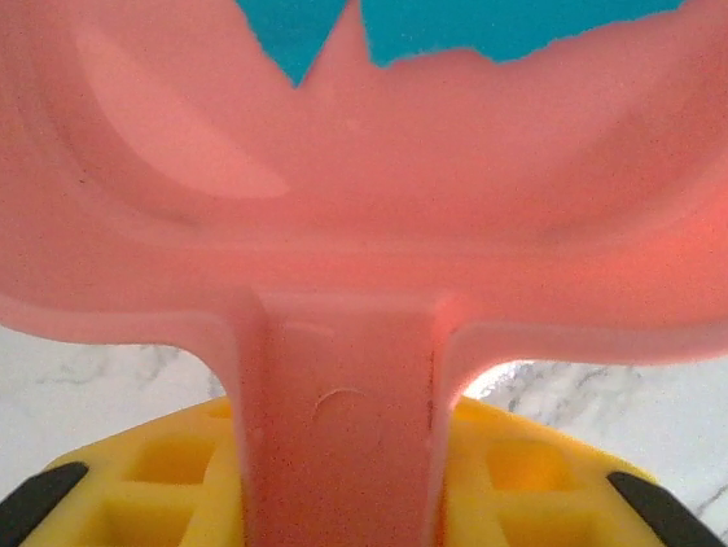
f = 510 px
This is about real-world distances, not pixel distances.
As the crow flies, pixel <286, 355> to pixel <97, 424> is 0.161 metres.
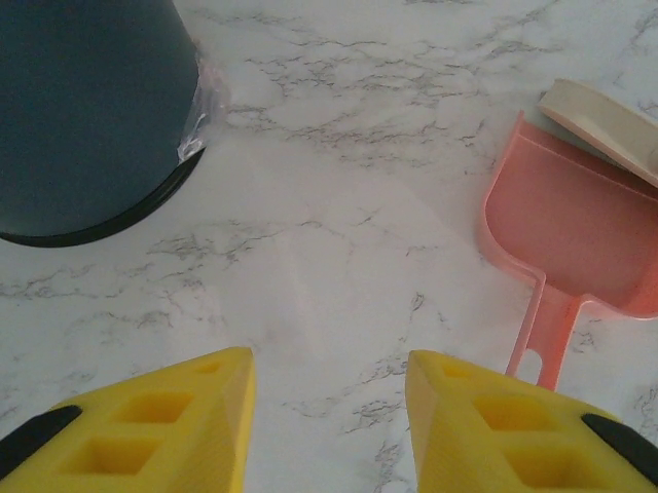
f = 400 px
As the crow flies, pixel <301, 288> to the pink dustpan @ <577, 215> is 0.213 metres.
